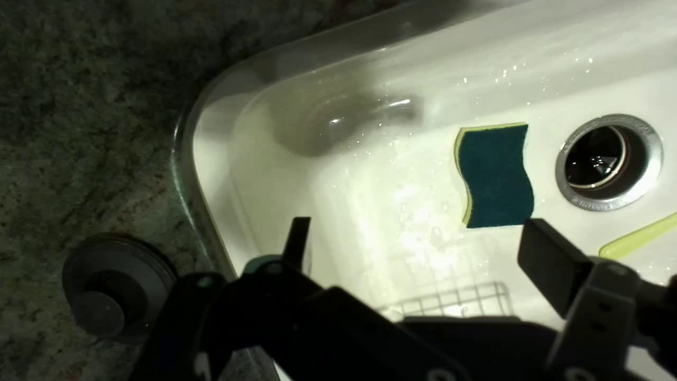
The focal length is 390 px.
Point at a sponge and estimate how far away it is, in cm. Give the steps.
Position in the image: (496, 178)
Opposite edges: (490, 126), (498, 226)
Size in pixels = sqrt((498 - 490)^2 + (226 - 126)^2) = 100 px
Real size ≈ 12.1 cm
Distance = focal length * real size / size in pixels = 390 * 12.1 / 100 = 47.2 cm
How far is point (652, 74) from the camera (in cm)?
39.8
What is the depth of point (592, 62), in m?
0.397
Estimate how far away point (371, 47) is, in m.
0.238
